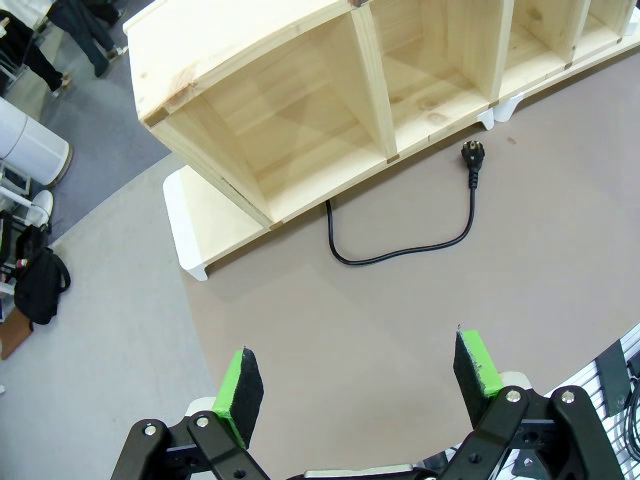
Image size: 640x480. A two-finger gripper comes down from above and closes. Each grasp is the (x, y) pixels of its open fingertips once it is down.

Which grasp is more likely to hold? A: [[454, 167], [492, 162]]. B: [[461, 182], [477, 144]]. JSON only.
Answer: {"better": "A", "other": "blocked"}

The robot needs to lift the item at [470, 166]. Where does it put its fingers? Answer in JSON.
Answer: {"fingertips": [[457, 165], [488, 159]]}

